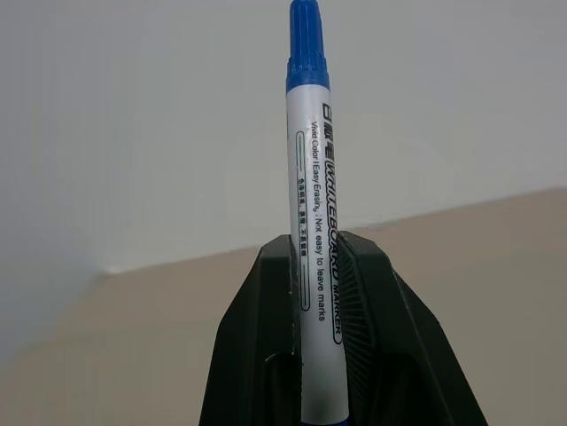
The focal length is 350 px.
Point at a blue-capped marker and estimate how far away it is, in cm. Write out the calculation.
Position in the image: (310, 114)
Edges: (291, 214), (336, 212)
Apparent span = sqrt((336 - 291)**2 + (214 - 212)**2) = 45 px
Real span ~ 1.2 cm
Depth = focal length * real span / apparent span = 350 * 1.2 / 45 = 9.3 cm
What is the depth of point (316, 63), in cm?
10.0
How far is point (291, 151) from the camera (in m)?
0.10
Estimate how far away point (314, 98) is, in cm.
9.8
